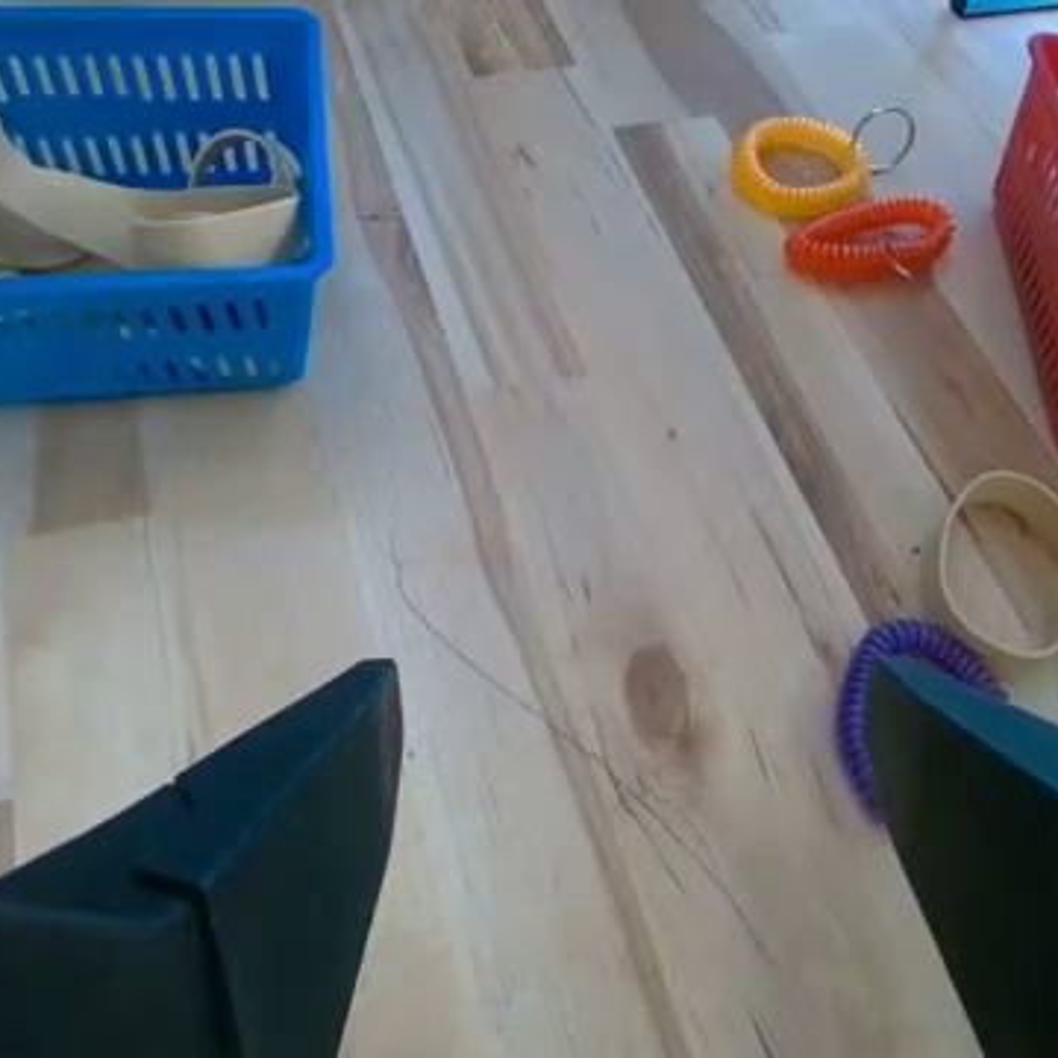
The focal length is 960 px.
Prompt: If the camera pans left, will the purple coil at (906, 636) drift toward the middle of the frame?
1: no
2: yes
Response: 1: no

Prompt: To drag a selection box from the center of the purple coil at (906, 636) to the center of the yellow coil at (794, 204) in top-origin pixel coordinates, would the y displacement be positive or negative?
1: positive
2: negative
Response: 2: negative

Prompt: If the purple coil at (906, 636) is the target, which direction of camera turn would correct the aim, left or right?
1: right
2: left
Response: 1: right

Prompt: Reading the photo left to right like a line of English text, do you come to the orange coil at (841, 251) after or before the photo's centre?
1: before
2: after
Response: 2: after

